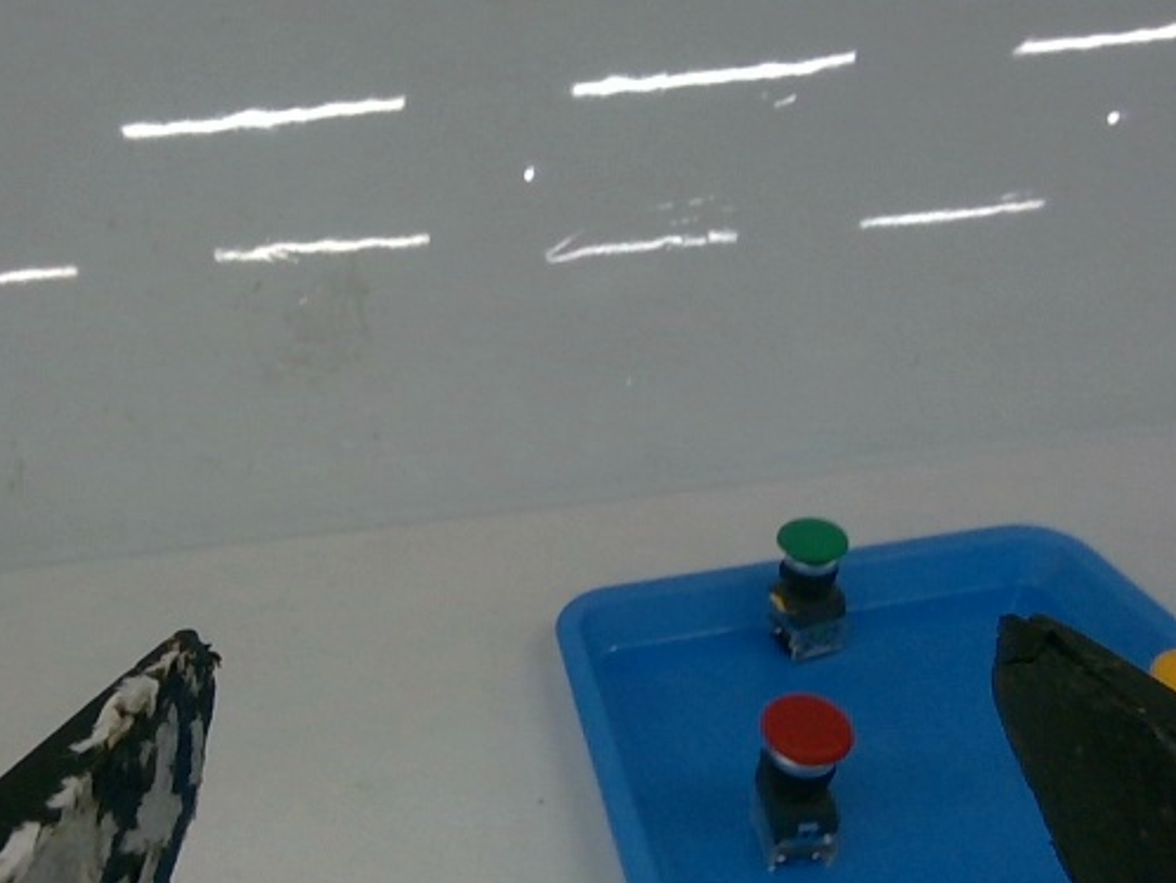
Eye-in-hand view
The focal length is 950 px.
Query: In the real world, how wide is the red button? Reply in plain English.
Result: 3.7 cm or so.
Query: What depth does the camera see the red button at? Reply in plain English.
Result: It's about 39.3 cm away.
